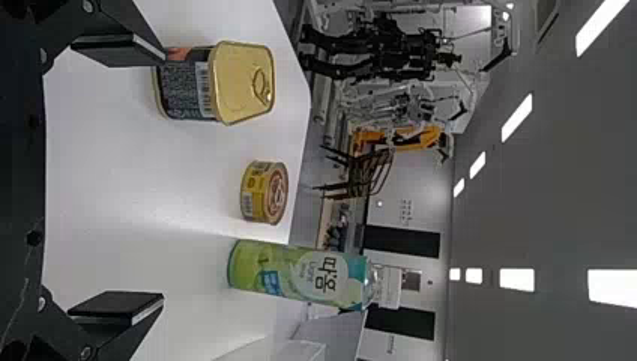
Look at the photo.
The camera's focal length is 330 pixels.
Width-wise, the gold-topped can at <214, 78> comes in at 47 millimeters.
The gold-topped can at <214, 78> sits 210 millimeters from the camera.
